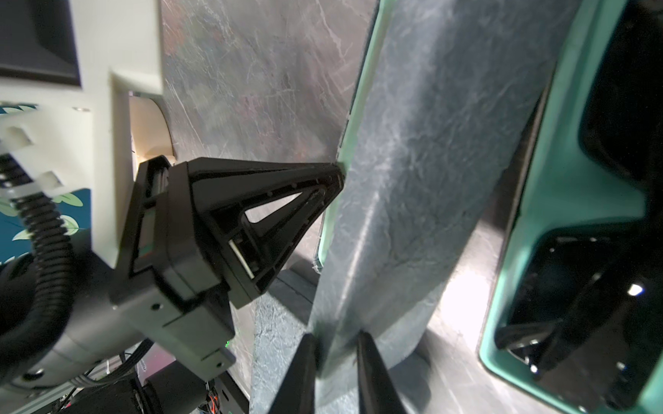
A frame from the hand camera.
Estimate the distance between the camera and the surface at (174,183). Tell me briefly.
About 11.9cm.
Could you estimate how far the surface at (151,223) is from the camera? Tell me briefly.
Roughly 10.1cm from the viewpoint.
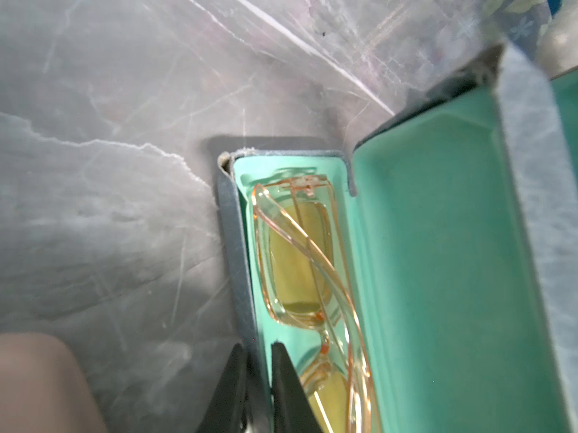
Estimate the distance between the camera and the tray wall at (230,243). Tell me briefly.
About 10.1cm.
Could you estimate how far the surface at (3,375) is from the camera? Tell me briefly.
Roughly 6.1cm from the viewpoint.
